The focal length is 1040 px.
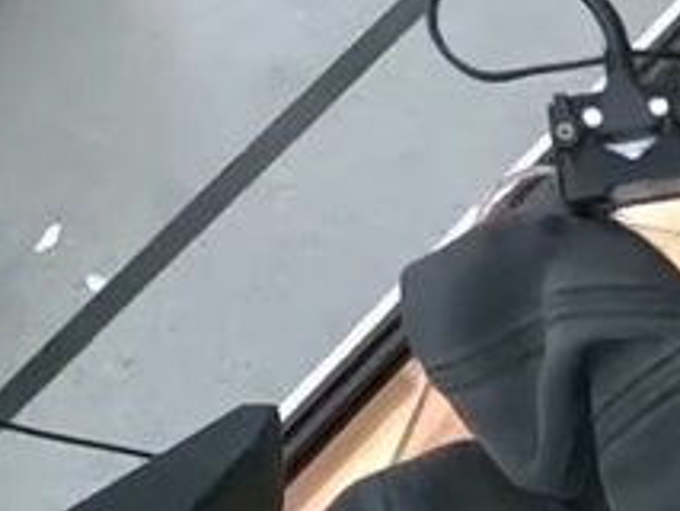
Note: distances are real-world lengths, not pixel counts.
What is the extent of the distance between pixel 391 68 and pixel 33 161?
0.728 metres

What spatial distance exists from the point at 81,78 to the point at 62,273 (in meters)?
0.464

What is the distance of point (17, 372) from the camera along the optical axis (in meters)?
1.818

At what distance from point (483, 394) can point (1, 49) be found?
2148 millimetres

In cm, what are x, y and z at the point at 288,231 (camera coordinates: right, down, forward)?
(-8.0, -3.9, 175.3)

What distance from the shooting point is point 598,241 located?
0.314 metres

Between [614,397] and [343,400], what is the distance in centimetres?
28.0

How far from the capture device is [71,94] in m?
2.138

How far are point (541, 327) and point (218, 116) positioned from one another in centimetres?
168.3

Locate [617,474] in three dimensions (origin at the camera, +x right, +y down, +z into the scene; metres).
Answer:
(0.085, 0.067, 0.308)

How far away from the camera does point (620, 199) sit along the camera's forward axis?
0.302m

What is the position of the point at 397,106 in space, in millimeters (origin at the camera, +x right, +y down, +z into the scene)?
(105, -258, 1811)

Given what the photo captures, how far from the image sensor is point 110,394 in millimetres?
1719

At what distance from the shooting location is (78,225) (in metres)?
1.943

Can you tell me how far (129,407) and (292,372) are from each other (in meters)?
0.282

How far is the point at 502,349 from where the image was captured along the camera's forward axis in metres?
0.337

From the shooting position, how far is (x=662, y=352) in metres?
0.296

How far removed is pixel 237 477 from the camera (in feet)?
0.294
